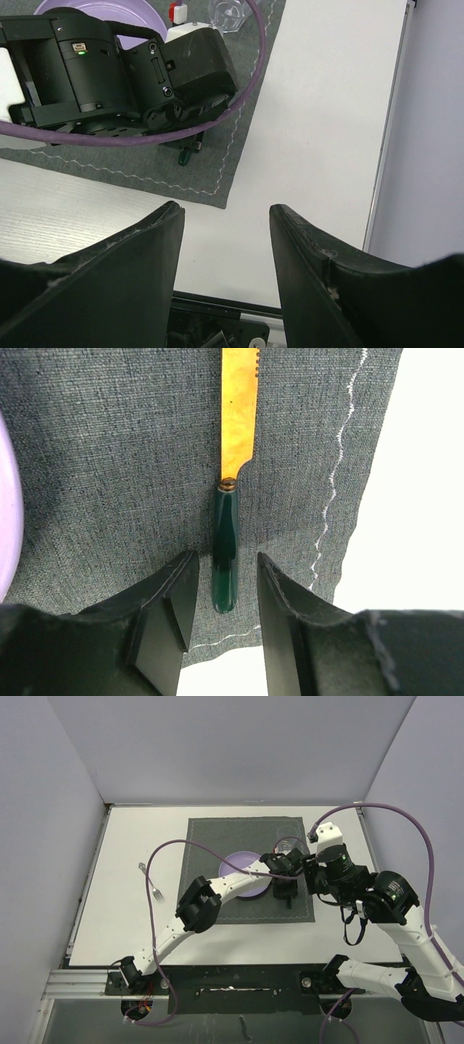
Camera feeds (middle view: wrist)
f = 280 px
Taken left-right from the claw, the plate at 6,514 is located 65 mm to the left.
